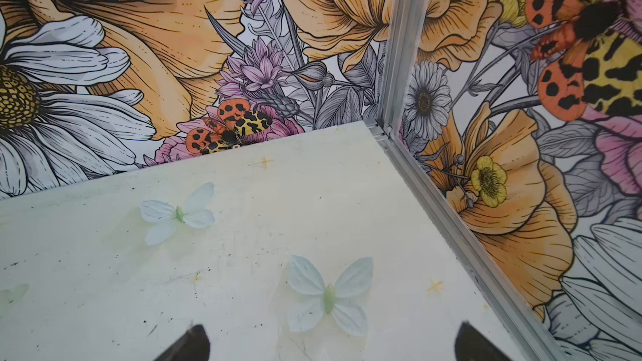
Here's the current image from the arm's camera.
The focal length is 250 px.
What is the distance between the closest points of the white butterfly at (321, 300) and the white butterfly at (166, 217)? 0.127 m
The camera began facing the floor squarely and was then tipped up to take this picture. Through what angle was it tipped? 43 deg
